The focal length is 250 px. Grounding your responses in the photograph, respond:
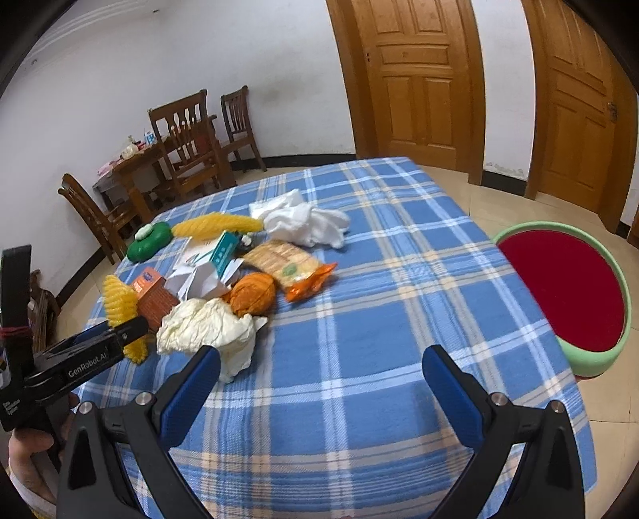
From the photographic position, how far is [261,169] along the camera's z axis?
90.37 inches

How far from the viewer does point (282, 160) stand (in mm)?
2138

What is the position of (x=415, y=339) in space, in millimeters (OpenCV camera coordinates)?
(66, 43, 157)

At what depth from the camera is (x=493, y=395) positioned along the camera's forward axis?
6.2cm

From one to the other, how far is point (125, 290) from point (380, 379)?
218 millimetres

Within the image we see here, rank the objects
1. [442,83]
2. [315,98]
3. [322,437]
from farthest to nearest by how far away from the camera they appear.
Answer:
1. [315,98]
2. [442,83]
3. [322,437]

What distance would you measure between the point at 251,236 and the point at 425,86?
6.018 ft

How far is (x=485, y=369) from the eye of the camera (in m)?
0.126

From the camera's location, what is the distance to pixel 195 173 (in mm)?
1312

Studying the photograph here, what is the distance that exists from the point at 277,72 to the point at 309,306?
2.153 meters

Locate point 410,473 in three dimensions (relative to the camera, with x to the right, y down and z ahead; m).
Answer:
(0.050, 0.108, 0.095)

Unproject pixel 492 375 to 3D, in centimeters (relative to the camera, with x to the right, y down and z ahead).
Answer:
(11.2, 6.4, 12.1)

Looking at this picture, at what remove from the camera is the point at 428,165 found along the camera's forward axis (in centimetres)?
167.9

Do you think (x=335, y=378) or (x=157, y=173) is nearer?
(x=335, y=378)

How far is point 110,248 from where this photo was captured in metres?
1.592

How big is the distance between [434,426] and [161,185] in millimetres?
1873

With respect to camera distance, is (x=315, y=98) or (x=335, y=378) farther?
(x=315, y=98)

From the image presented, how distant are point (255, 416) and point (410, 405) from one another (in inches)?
3.90

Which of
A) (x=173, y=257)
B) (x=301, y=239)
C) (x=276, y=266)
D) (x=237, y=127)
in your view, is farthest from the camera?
(x=237, y=127)

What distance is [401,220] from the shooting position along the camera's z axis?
26.0 centimetres

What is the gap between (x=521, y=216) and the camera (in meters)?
1.074

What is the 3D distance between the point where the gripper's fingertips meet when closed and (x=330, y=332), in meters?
0.048

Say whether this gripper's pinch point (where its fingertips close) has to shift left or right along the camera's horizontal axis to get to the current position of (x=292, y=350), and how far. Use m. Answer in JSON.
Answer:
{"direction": "left", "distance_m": 0.021}

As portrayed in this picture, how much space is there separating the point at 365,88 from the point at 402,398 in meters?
1.998

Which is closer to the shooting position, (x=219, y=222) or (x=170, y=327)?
(x=170, y=327)

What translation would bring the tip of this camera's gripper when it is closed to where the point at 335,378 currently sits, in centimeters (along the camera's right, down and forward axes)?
(0.9, 2.9, 2.1)

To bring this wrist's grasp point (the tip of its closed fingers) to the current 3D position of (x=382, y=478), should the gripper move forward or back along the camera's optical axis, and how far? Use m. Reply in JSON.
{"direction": "back", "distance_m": 0.032}
